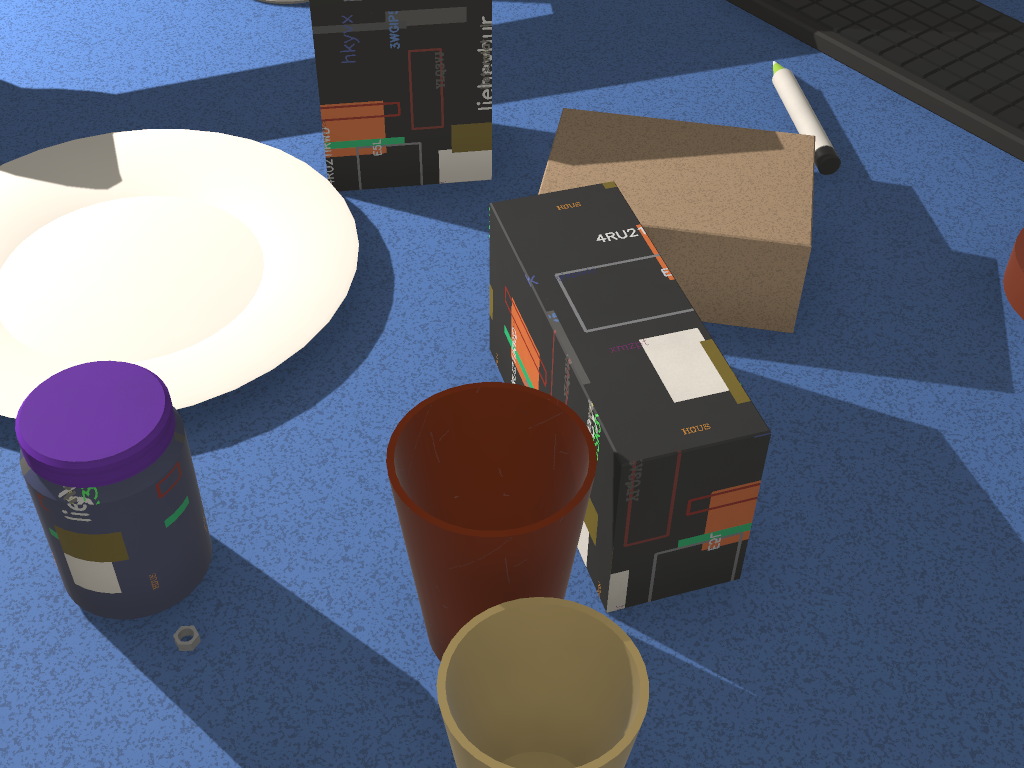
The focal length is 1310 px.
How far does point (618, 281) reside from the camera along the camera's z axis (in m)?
0.596

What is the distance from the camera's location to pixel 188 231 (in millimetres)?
771

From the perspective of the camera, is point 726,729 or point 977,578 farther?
point 977,578

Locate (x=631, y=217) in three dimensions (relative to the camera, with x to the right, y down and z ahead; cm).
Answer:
(5.7, -8.0, 63.1)

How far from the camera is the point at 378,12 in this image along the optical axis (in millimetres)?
728

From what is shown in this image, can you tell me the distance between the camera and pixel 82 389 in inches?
21.09

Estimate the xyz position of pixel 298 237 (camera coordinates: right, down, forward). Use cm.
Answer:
(-12.3, -8.5, 75.8)

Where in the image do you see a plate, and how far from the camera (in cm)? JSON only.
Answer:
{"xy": [166, 260], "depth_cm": 75.2}

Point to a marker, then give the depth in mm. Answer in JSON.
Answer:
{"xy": [805, 118], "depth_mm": 848}

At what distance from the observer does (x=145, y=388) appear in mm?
537

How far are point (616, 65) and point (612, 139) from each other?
0.195 metres

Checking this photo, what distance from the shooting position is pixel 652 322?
57.6cm

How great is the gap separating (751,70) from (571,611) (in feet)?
1.806

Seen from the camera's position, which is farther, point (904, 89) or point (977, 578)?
point (904, 89)

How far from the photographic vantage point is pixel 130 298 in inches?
28.64

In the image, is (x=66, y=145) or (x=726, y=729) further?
(x=66, y=145)

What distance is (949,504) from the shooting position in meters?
0.632

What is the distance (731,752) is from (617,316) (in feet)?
0.623

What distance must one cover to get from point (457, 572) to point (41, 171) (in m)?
0.450
